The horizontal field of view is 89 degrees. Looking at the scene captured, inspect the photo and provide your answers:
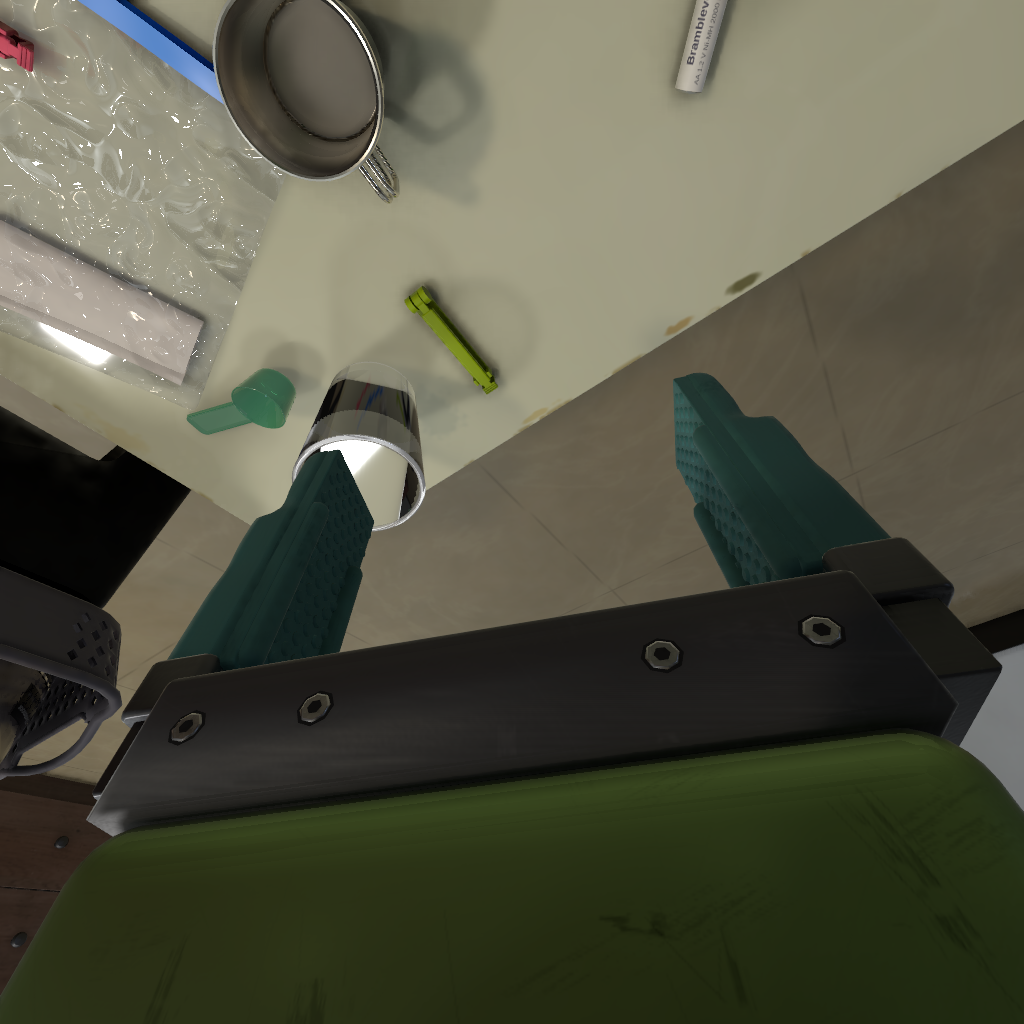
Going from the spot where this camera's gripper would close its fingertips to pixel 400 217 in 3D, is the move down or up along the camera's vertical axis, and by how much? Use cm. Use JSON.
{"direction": "up", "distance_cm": 15.6}

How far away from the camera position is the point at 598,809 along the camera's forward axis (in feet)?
0.157

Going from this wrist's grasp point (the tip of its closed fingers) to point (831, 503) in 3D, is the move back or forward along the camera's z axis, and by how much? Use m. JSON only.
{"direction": "back", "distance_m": 0.065}

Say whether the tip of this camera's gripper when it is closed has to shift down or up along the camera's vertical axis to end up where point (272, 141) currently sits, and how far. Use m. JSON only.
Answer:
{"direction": "up", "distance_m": 0.150}

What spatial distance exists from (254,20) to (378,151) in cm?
6.5

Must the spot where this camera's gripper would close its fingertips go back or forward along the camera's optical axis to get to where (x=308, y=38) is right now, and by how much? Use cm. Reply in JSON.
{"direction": "forward", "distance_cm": 9.2}

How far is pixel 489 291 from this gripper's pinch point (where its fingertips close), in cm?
22.7

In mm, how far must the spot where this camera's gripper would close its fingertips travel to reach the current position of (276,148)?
196

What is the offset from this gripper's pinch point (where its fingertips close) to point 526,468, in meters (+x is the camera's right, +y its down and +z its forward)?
(0.028, -0.067, 0.838)

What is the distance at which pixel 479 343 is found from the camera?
0.364 m

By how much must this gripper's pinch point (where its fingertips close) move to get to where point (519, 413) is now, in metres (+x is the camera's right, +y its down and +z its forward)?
(0.006, -0.061, 0.256)

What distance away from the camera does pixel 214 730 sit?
6.6 cm

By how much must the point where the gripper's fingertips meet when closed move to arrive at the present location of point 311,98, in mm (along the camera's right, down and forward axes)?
(-101, -192, 107)

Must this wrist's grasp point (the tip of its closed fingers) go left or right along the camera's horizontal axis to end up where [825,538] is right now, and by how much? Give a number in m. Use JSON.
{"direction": "right", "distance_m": 0.050}

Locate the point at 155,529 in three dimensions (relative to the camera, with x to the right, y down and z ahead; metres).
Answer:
(-0.332, 0.016, 0.480)

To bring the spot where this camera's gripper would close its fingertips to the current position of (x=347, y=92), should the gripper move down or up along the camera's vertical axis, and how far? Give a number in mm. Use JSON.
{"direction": "up", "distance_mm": 195}

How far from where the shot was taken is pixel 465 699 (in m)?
0.061

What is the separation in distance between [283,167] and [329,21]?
81mm

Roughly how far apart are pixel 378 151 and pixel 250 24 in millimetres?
65

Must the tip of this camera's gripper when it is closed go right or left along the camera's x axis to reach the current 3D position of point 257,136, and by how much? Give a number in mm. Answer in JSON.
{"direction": "left", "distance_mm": 109}
